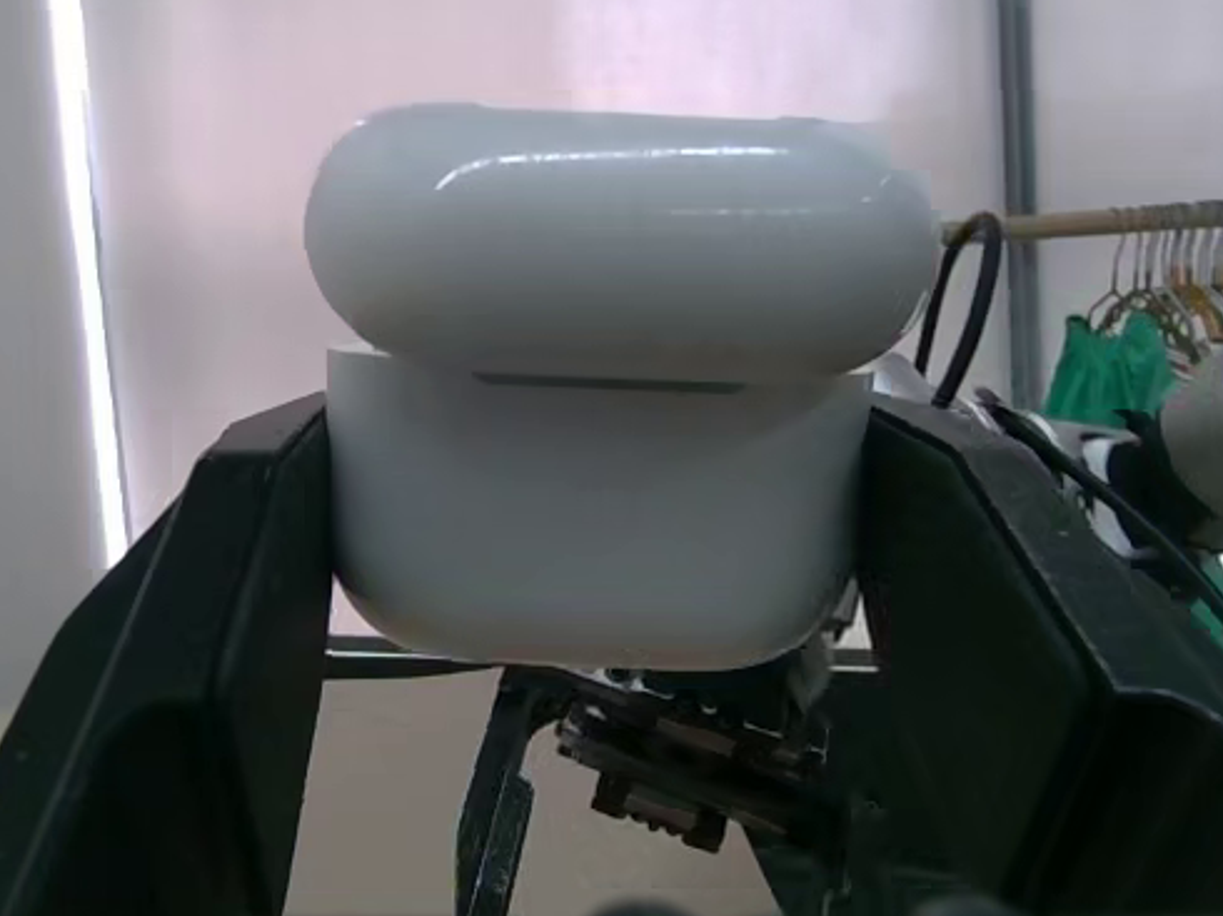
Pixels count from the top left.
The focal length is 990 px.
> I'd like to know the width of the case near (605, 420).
Around 4.9 cm across.
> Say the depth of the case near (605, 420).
Roughly 8.5 cm.
